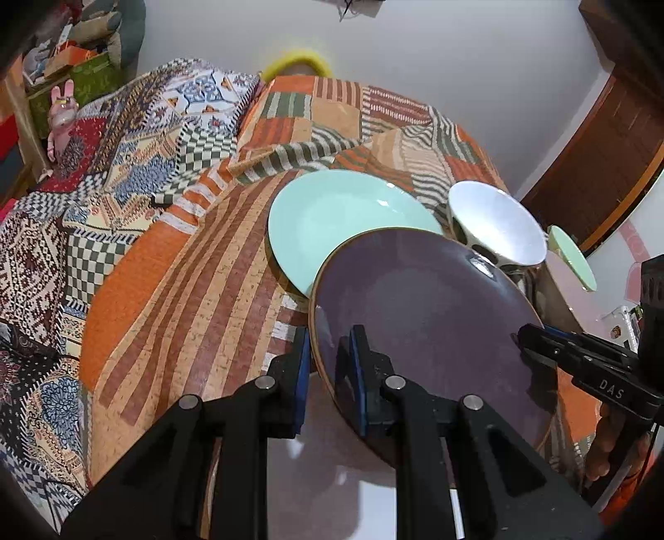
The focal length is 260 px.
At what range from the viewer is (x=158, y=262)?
199 mm

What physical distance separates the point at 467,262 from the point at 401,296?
0.248ft

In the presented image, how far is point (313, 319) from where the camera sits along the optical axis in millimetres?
123

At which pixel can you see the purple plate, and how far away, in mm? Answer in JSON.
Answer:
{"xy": [431, 315], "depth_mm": 164}

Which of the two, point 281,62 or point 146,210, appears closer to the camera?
point 146,210

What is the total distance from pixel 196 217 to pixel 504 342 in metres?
0.308

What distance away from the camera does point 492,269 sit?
192mm

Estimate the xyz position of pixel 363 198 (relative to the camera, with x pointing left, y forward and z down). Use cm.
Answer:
(-3.3, 26.6, -7.5)

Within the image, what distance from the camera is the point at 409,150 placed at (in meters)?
0.443

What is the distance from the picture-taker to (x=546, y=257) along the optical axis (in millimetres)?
224

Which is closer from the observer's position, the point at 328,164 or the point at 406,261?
the point at 406,261

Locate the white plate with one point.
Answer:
[332,490]

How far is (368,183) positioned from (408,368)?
20.6 centimetres

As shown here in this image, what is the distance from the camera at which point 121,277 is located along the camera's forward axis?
0.177 m

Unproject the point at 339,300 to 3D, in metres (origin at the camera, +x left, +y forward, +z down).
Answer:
(-0.004, 0.143, 0.018)

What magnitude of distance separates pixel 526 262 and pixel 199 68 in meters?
0.703

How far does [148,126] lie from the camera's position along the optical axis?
0.328 metres

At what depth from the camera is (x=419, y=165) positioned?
1.301ft

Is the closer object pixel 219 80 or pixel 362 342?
pixel 362 342
